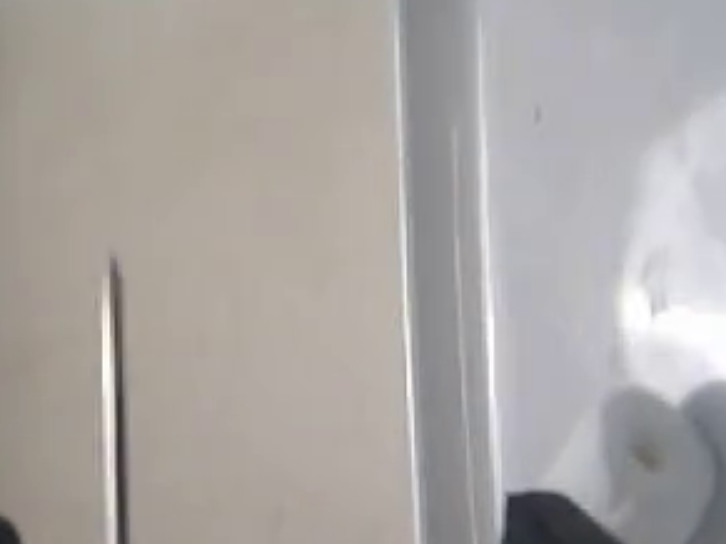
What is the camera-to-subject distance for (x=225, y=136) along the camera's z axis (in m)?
0.359

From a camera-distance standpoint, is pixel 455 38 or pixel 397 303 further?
pixel 397 303

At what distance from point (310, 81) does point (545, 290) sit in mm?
108

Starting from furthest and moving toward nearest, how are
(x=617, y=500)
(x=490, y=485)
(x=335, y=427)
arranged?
(x=335, y=427), (x=490, y=485), (x=617, y=500)

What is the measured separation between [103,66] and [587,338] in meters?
0.309

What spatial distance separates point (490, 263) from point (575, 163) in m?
0.031

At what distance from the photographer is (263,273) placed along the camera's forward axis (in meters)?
0.336

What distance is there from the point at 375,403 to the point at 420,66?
0.081 m

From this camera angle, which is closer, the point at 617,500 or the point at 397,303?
the point at 617,500

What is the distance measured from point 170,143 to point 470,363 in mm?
193

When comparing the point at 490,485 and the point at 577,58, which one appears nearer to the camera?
the point at 577,58

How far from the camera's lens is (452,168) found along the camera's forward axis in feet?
0.789

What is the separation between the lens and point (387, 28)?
0.883 ft

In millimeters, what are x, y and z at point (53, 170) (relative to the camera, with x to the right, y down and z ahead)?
(-140, -46, 546)

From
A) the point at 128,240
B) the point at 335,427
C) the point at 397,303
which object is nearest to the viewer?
the point at 397,303

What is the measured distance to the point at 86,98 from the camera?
49.5 cm

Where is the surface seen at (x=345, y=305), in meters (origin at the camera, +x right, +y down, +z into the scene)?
(-0.004, 0.008, 0.293)

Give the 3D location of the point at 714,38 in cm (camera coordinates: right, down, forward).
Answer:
(5.0, -3.3, 18.2)

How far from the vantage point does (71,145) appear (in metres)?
0.518

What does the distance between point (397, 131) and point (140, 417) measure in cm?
22.9

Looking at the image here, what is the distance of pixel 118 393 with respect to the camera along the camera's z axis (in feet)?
1.528

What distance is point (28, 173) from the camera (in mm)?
593

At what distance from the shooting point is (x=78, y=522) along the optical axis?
0.526 metres
